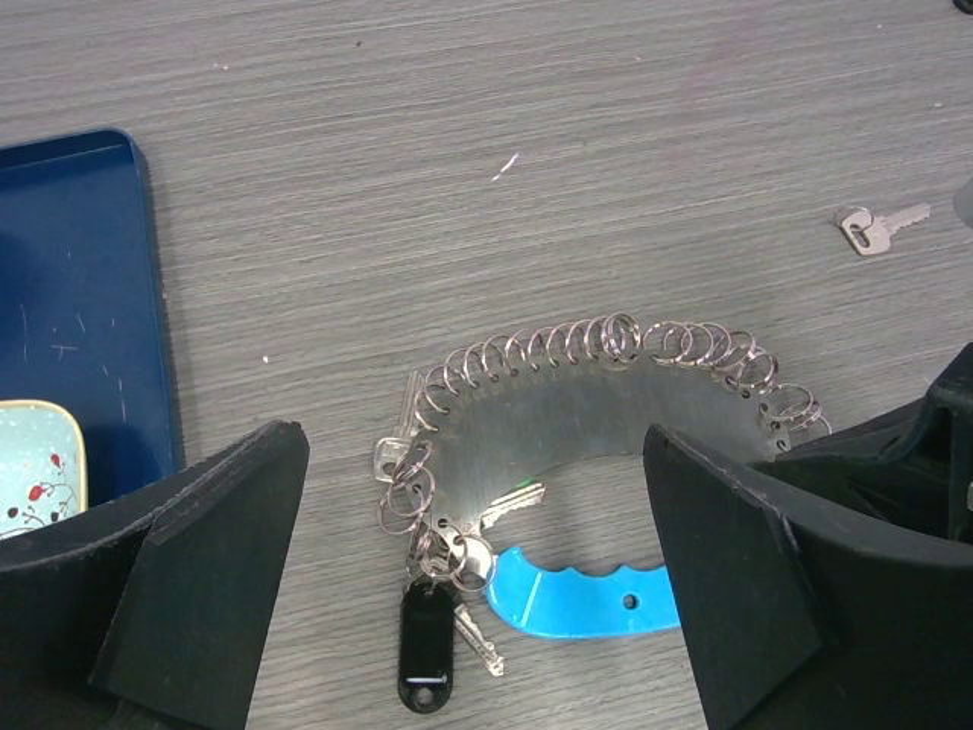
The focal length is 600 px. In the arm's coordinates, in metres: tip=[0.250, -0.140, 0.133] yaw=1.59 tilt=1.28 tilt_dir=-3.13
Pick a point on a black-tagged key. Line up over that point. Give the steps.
Black-tagged key: at (423, 627)
Going straight down, the gripper lands at: (472, 516)
Offset right in the picture ≈ -0.020 m
Offset up in the picture ≈ -0.045 m
Picture right, in the arm's axes = (cos(yaw), sin(yaw)) = (cos(1.59), sin(1.59)) = (-0.019, 1.000)
Picture up, in the arm's axes = (-sin(yaw), cos(yaw)) = (-1.000, -0.019)
Move = offset right * picture right + offset up * picture up = -0.020 * (-0.019, 1.000) + (-0.045) * (-1.000, -0.019) = (0.045, -0.019) m
New position = tip + move = (0.250, -0.140) + (0.045, -0.019) = (0.295, -0.159) m
Length of the move = sqrt(0.045^2 + (-0.019)^2) = 0.049 m
Lined up before moving (within 0.02 m)? 0.049 >= 0.02, so no
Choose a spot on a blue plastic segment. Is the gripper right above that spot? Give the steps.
Blue plastic segment: at (552, 604)
Going straight down, the gripper lands at: (472, 516)
Offset right in the picture ≈ 0.032 m
Offset up in the picture ≈ -0.037 m
Picture right, in the arm's axes = (cos(yaw), sin(yaw)) = (cos(1.59), sin(1.59)) = (-0.019, 1.000)
Picture up, in the arm's axes = (-sin(yaw), cos(yaw)) = (-1.000, -0.019)
Move = offset right * picture right + offset up * picture up = 0.032 * (-0.019, 1.000) + (-0.037) * (-1.000, -0.019) = (0.036, 0.033) m
New position = tip + move = (0.250, -0.140) + (0.036, 0.033) = (0.286, -0.107) m
Length of the move = sqrt(0.036^2 + 0.033^2) = 0.049 m
Lined up (within 0.02 m)? 0.049 >= 0.02, so no
